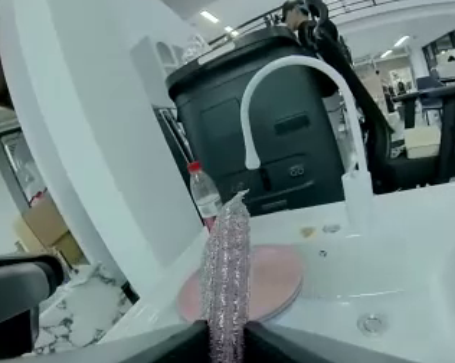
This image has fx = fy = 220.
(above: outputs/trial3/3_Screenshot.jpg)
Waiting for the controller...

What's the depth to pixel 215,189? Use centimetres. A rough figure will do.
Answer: ~55 cm.
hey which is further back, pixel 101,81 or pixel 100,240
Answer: Pixel 100,240.
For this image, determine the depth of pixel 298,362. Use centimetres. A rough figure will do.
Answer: ~6 cm.
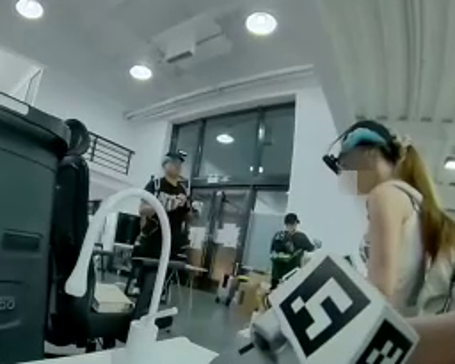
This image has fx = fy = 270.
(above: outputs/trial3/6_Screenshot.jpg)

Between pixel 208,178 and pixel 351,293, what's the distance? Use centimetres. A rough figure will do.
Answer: ~635 cm.
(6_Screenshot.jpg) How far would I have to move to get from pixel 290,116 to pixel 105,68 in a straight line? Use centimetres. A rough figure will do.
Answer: ~416 cm.
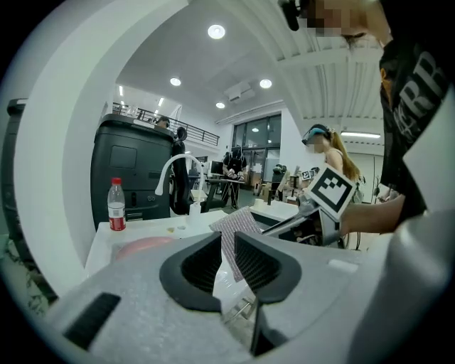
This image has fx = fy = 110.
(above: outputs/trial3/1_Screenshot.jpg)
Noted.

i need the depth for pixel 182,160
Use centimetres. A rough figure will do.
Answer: ~90 cm.
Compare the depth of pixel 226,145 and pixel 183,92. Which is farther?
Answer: Pixel 226,145.
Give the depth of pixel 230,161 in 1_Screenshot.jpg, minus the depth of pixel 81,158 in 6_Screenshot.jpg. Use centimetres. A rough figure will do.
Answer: 153 cm.
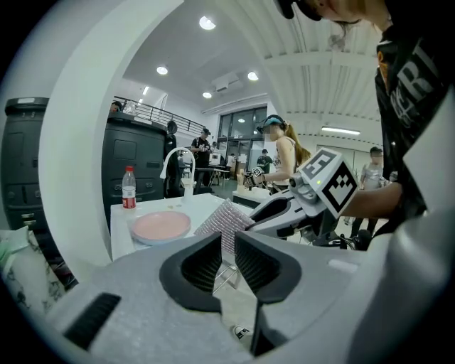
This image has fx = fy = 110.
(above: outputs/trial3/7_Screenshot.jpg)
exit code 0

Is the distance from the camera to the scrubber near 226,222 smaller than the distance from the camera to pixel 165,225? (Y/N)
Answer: Y.
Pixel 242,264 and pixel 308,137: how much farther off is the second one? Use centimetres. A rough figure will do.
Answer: ~373 cm.
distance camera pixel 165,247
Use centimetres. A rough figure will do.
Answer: ~7 cm.
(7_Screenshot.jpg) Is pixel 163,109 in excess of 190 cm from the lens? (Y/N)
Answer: Y.
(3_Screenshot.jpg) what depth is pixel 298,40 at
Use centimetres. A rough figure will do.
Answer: ~69 cm.
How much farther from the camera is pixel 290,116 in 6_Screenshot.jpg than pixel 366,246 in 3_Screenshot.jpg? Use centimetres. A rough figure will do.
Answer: 559 cm.
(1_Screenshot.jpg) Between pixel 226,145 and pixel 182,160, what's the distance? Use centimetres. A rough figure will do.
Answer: ~635 cm.
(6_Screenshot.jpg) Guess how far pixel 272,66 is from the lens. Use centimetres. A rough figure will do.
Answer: ~557 cm.
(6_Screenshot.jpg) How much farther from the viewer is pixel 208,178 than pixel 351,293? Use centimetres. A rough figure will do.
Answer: ~633 cm.
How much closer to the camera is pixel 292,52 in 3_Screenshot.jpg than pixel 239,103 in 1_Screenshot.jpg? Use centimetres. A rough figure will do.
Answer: 461 cm.
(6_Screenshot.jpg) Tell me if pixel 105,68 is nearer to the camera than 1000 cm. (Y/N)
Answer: Y.
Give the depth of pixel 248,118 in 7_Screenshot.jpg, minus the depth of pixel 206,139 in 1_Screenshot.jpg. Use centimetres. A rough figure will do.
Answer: -122 cm.
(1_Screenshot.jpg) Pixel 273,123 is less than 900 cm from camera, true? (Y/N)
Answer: Y.
